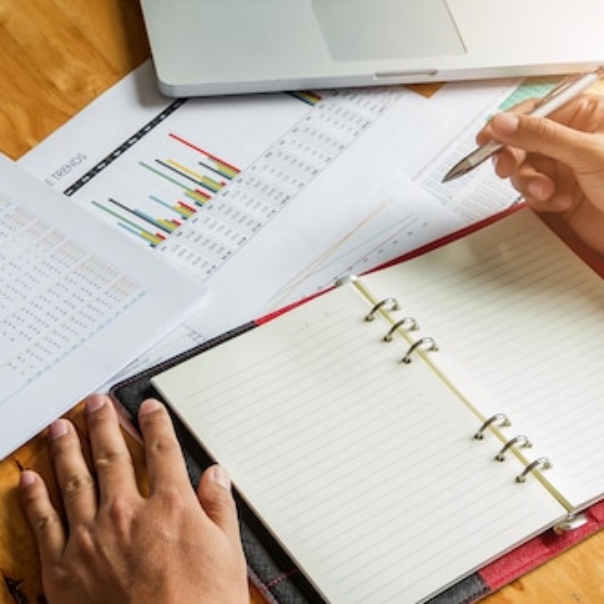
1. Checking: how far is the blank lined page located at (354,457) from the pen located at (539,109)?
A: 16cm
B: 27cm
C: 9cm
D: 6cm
B
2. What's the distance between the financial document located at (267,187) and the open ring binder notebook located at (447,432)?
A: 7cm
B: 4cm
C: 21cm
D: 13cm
C
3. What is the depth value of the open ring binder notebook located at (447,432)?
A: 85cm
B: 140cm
A
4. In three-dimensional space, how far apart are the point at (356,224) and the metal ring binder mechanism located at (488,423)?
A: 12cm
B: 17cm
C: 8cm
B
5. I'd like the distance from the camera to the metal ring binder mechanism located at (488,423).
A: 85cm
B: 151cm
A
